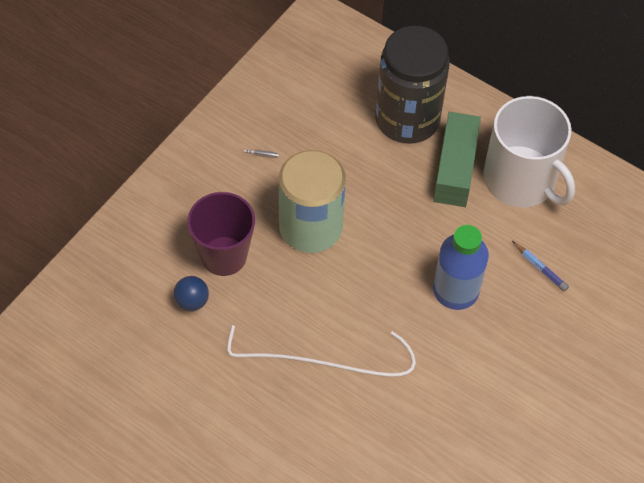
Q1. How far from the cup seen at (222, 229) is the jar seen at (411, 84)? Give it in m. Tell me briefly.
A1. Looks like 0.27 m.

Q2. Does the gap between the lens and the cup seen at (222, 229) exceed 2 m?
A2. no

Q3. what depth is the jar seen at (411, 84) at
Give it in m. Tell me briefly.
A3. The depth is 1.57 m.

Q4. Camera-to-pencil seen at (542, 267) range? Give it in m. Tell me briefly.
A4. Approximately 1.58 m.

Q5. Is the point at (126, 402) nearer than 2 m to the camera or not?
A5. yes

